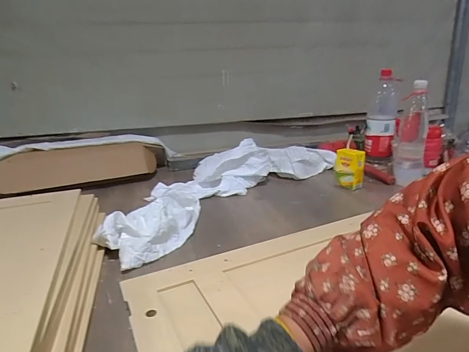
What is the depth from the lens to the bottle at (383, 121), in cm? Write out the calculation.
Opposite edges: (388, 68), (375, 161)
True span across the view ≈ 30.1 cm
Apparent span = sqrt((388 - 375)^2 + (161 - 68)^2) = 94 px
Focal length ≈ 330 px
Depth = focal length * true span / apparent span = 330 * 30.1 / 94 = 105.7 cm
